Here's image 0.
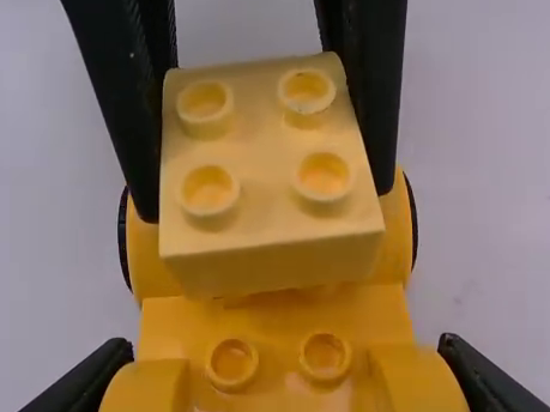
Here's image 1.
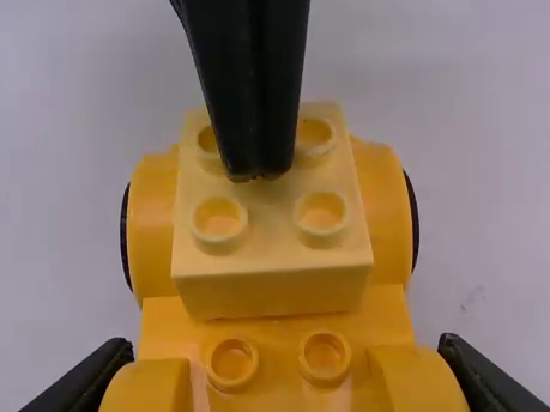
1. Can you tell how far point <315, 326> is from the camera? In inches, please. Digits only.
3.3
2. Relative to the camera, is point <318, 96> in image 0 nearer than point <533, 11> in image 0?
Yes.
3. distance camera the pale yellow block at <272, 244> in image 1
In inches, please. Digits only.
2.9
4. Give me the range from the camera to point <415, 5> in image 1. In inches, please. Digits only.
7.3
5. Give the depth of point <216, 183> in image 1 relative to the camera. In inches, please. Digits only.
3.1
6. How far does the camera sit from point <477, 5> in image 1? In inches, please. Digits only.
7.3
